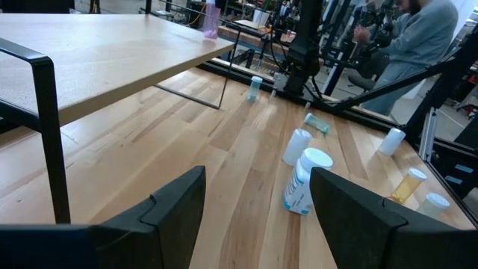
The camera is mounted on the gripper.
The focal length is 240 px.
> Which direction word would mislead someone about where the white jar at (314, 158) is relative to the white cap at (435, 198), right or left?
right
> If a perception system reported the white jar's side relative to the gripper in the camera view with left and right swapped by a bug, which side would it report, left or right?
left
